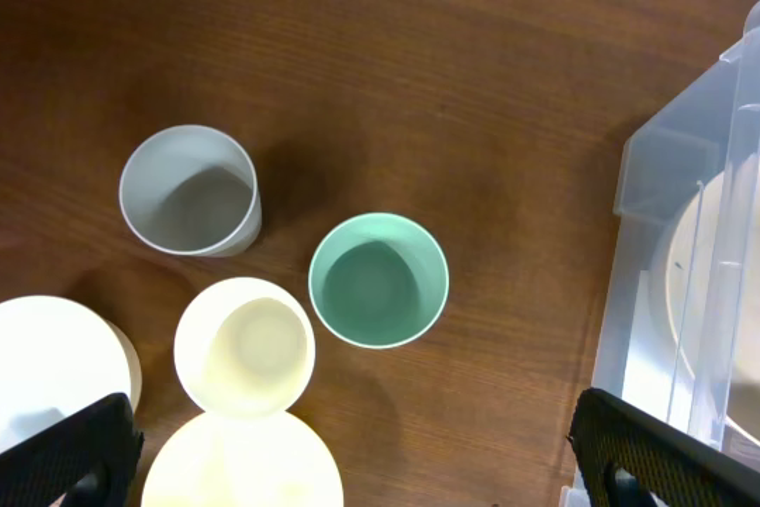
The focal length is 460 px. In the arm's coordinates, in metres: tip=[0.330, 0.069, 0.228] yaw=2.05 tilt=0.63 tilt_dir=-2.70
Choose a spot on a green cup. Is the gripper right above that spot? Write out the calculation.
Green cup: pixel (379, 275)
Where the gripper would land: (349, 359)
Offset right in the picture ≈ 0.021 m
Offset up in the picture ≈ 0.061 m
Picture right, in the arm's axes = (cos(yaw), sin(yaw)) = (cos(2.05), sin(2.05)) = (-0.461, 0.887)
Picture up, in the arm's axes = (-sin(yaw), cos(yaw)) = (-0.887, -0.461)
Move = offset right × picture right + offset up × picture up = 0.021 × (-0.461, 0.887) + 0.061 × (-0.887, -0.461) = (-0.064, -0.009) m
New position = tip + move = (0.330, 0.069) + (-0.064, -0.009) = (0.266, 0.060) m
Length of the move = √((-0.064)² + (-0.009)²) = 0.065 m
Lined up (within 0.02 m)? 0.065 ≥ 0.02, so no
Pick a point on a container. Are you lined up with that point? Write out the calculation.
Container: pixel (735, 119)
Where the gripper would land: (349, 359)
Offset right in the picture ≈ 0.186 m
Offset up in the picture ≈ 0.122 m
Picture right, in the arm's axes = (cos(yaw), sin(yaw)) = (cos(2.05), sin(2.05)) = (-0.461, 0.887)
Picture up, in the arm's axes = (-sin(yaw), cos(yaw)) = (-0.887, -0.461)
Move = offset right × picture right + offset up × picture up = 0.186 × (-0.461, 0.887) + 0.122 × (-0.887, -0.461) = (-0.194, 0.109) m
New position = tip + move = (0.330, 0.069) + (-0.194, 0.109) = (0.136, 0.178) m
Length of the move = √((-0.194)² + 0.109²) = 0.223 m
Lined up (within 0.02 m)? 0.223 ≥ 0.02, so no
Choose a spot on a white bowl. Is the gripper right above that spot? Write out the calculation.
White bowl: pixel (38, 358)
Where the gripper would land: (349, 359)
Offset right in the picture ≈ -0.219 m
Offset up in the picture ≈ -0.001 m
Picture right, in the arm's axes = (cos(yaw), sin(yaw)) = (cos(2.05), sin(2.05)) = (-0.461, 0.887)
Picture up, in the arm's axes = (-sin(yaw), cos(yaw)) = (-0.887, -0.461)
Move = offset right × picture right + offset up × picture up = -0.219 × (-0.461, 0.887) + (-0.001) × (-0.887, -0.461) = (0.102, -0.194) m
New position = tip + move = (0.330, 0.069) + (0.102, -0.194) = (0.432, -0.125) m
Length of the move = √(0.102² + (-0.194)²) = 0.219 m
Lined up (within 0.02 m)? 0.219 ≥ 0.02, so no
